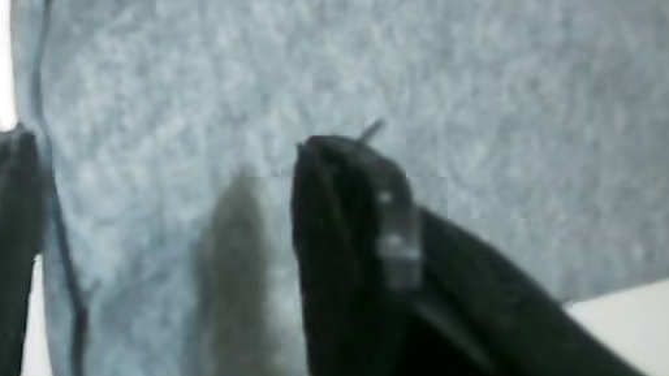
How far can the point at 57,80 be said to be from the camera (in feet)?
0.368

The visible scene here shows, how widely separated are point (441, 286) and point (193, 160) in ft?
0.201

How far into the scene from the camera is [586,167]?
0.592 feet

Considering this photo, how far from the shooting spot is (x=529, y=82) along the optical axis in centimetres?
17.2

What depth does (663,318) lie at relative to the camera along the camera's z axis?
0.207 m

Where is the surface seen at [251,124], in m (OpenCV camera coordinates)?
(-0.016, -0.012, 0.132)

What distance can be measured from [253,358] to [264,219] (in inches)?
1.10

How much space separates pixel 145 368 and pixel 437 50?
89 millimetres

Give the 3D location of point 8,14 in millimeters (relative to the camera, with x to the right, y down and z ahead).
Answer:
(-53, -29, 109)

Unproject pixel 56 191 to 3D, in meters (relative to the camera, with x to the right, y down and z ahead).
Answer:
(-0.046, 0.000, 0.112)

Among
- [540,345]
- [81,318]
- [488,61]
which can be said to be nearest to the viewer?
[540,345]

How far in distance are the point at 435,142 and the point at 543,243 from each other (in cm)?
3.9

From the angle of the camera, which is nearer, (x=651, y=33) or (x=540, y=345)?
(x=540, y=345)

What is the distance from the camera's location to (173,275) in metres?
0.126

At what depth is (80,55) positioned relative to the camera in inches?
4.47

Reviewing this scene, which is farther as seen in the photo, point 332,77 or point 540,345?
point 332,77

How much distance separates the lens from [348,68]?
0.475ft

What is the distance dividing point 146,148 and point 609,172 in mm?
114

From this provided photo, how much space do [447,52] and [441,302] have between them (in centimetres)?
9.1

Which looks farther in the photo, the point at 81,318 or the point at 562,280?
the point at 562,280

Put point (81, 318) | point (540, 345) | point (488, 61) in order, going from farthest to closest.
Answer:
1. point (488, 61)
2. point (81, 318)
3. point (540, 345)

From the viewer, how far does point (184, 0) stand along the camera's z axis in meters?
0.123

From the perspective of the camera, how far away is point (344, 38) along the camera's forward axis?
0.471ft
